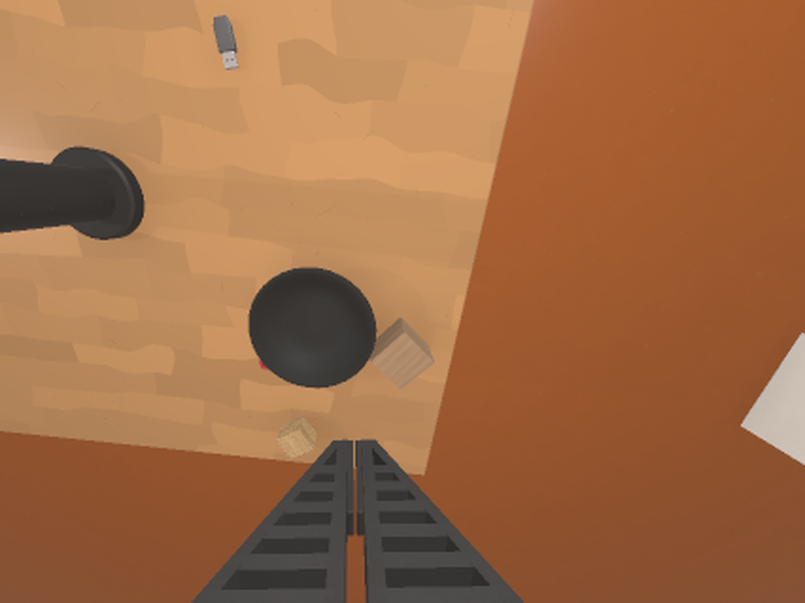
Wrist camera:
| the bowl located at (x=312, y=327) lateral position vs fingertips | 5.0 cm left |
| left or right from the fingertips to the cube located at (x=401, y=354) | right |
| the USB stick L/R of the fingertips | left |
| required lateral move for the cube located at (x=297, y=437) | left |
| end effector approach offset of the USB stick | 29.0 cm |
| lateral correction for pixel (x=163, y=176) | 20.2 cm left |
